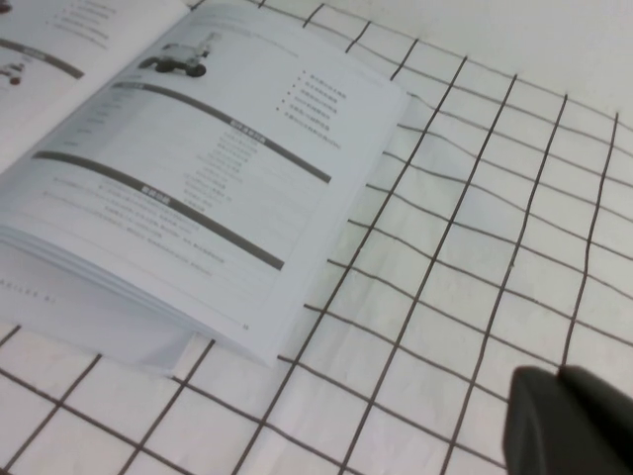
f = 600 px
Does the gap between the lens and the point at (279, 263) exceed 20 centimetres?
Yes.
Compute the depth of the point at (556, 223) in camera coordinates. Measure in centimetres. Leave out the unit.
44.1
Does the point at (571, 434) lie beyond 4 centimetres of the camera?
Yes.
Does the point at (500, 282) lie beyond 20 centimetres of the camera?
Yes.
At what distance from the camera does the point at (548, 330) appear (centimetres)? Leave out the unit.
38.1
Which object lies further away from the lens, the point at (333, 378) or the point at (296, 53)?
point at (296, 53)
